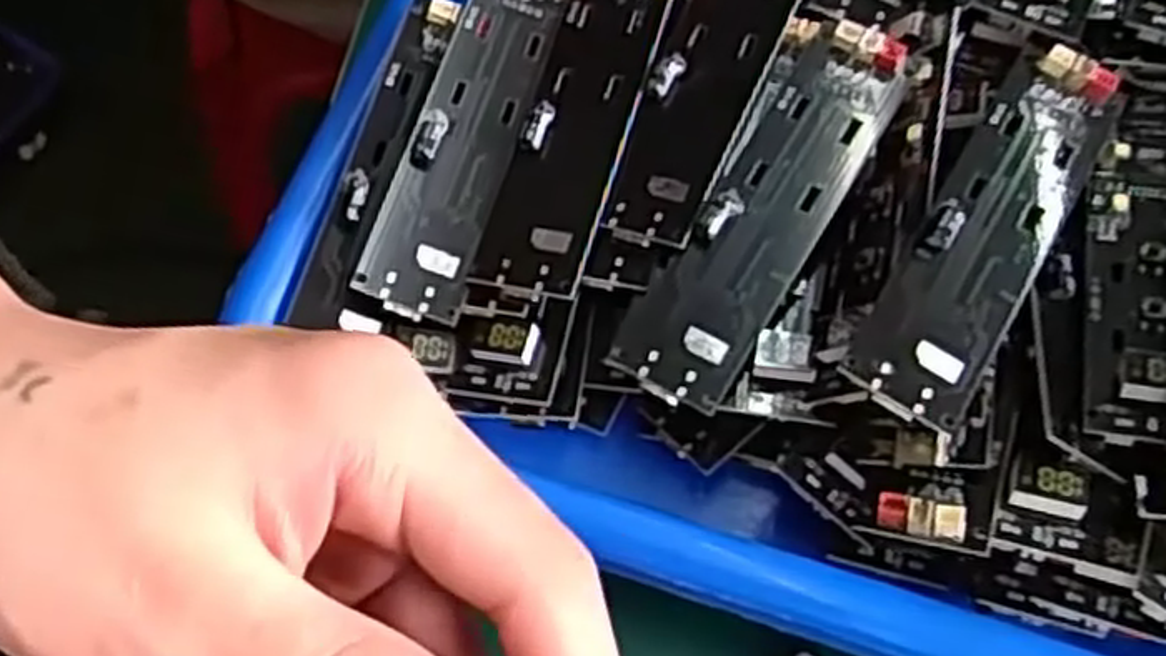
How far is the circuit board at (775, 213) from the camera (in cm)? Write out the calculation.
Edges: (868, 27), (659, 397)
Physical size ~ 8.8 cm
Apparent size = sqrt((868 - 659)**2 + (397 - 27)**2) = 425 px
Focal length ~ 1190 px
Depth = focal length * physical size / apparent size = 1190 * 8.8 / 425 = 24.6 cm
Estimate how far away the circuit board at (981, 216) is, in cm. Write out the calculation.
Edges: (1081, 53), (891, 412)
Physical size ~ 8.0 cm
Apparent size = sqrt((1081 - 891)**2 + (412 - 53)**2) = 406 px
Depth = focal length * physical size / apparent size = 1190 * 8.0 / 406 = 23.4 cm
